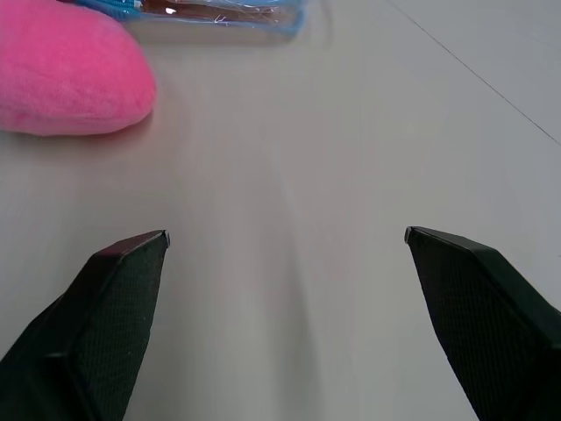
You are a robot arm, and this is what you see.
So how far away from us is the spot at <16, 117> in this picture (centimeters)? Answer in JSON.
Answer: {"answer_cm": 15.1}
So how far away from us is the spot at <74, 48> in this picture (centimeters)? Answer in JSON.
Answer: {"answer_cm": 15.3}
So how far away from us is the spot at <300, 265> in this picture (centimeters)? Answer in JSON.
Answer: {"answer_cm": 18.1}
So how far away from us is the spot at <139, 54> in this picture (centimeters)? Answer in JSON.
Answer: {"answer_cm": 17.7}
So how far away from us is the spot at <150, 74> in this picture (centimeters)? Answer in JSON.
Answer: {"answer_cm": 18.1}
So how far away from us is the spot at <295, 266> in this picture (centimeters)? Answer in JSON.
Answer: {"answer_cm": 18.0}
